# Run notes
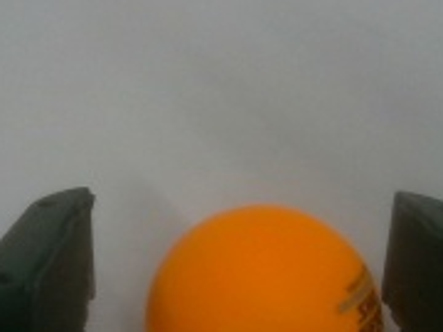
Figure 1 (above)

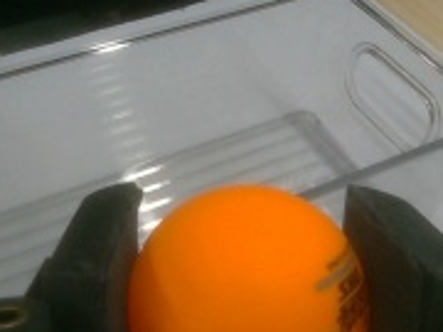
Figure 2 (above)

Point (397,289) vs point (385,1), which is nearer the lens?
Point (397,289).
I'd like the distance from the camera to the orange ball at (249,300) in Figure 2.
2.6 inches.
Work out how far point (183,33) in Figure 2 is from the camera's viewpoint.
8.9 inches.
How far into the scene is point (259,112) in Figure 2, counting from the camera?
11.4 inches.
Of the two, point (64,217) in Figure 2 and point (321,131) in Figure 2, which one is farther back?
Point (321,131) in Figure 2.
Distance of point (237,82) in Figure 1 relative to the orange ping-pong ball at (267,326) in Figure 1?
3.0 inches.
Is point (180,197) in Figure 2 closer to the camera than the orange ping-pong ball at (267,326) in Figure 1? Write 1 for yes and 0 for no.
0
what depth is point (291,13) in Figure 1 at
6.0 inches.
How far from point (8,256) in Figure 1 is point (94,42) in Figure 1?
3.6 inches.
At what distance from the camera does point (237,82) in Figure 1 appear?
5.6 inches.
